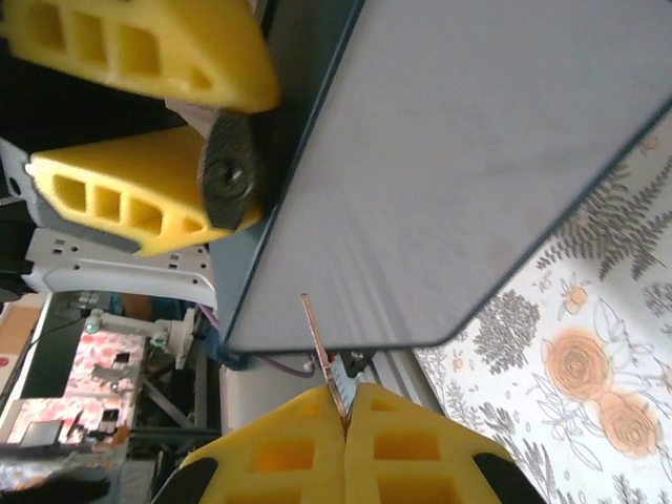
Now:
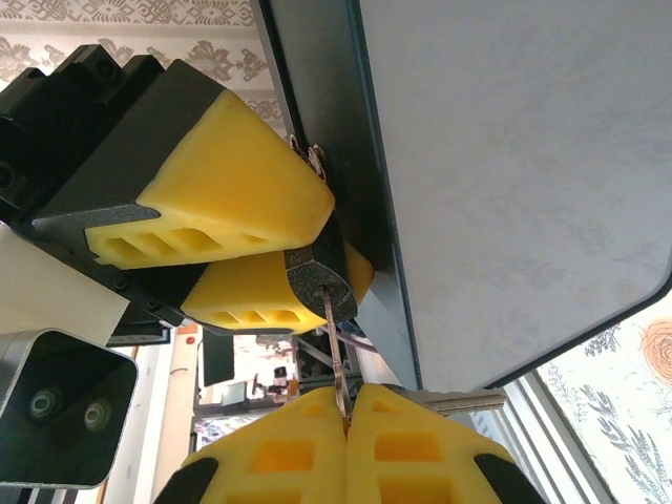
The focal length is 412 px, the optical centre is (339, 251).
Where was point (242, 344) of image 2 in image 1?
[75, 376]
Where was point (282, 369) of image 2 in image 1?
[115, 412]
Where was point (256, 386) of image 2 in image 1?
[75, 428]
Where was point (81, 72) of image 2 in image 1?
moved
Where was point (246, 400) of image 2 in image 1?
[56, 444]
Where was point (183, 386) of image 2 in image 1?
out of view
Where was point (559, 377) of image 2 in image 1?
[458, 397]
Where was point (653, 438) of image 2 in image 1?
[547, 449]
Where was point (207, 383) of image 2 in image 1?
[25, 396]
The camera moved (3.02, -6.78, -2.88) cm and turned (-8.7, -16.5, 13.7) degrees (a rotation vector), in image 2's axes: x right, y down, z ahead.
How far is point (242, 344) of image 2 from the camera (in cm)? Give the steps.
Same point in image 1: (75, 376)
Lens distortion: small
Without the rotation = (75, 376) rotated by (8.7, 16.5, -13.7) degrees = (249, 337)
Disparity in x = 249 - 242 = 7 px, too small to triangulate
Depth by eye ≈ 409.9 cm
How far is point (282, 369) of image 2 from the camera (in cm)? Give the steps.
Same point in image 1: (115, 412)
Lens distortion: small
Without the rotation = (115, 412) rotated by (8.7, 16.5, -13.7) degrees = (287, 361)
Disparity in y = 361 - 369 = -8 px, too small to triangulate
Depth by eye ≈ 391.4 cm
